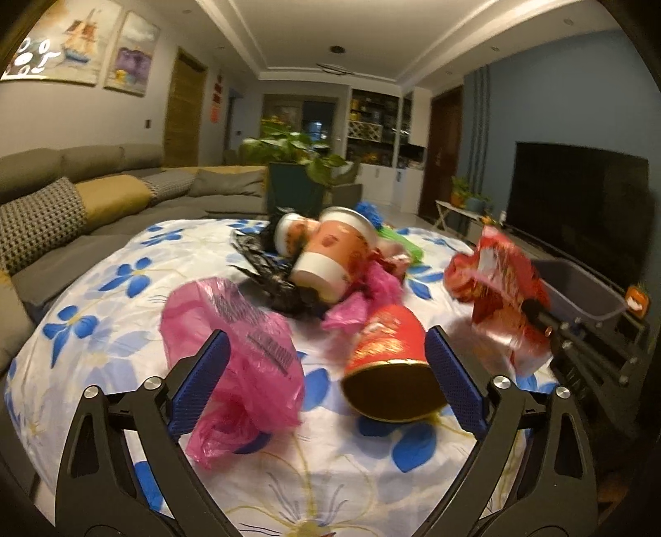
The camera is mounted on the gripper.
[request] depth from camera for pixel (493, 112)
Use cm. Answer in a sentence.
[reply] I'd say 207 centimeters.
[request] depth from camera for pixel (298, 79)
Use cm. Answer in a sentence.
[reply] I'd say 389 centimeters.
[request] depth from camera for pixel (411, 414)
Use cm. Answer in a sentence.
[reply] I'd say 15 centimeters.
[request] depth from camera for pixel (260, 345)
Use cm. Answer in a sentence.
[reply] I'd say 14 centimeters.
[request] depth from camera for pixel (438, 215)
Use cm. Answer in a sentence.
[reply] I'd say 363 centimeters.
